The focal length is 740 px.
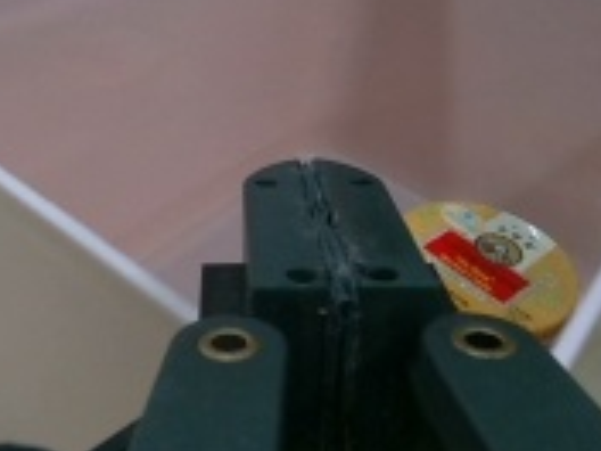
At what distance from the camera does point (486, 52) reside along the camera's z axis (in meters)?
0.289

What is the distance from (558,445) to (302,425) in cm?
3.0

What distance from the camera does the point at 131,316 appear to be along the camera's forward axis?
112 mm

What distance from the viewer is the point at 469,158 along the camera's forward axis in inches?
12.41

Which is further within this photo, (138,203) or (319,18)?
(319,18)

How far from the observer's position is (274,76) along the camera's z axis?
30.3 cm

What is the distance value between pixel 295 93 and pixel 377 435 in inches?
9.93

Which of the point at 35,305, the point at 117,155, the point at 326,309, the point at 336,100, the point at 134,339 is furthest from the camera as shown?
the point at 336,100

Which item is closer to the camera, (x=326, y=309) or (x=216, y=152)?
(x=326, y=309)

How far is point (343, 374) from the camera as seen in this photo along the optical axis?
0.081 m

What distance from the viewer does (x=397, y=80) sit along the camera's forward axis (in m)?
0.320

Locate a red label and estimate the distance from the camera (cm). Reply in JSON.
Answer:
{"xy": [493, 257], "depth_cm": 26.6}

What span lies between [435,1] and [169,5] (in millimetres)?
113

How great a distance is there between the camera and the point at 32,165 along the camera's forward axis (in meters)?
0.223

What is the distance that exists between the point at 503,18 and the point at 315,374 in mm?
232

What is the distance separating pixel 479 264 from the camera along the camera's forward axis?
26.4cm

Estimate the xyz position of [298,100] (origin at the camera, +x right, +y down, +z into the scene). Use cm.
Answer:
(-0.1, -5.5, 32.4)

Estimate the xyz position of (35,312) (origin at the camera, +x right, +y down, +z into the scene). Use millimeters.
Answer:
(-55, 18, 151)
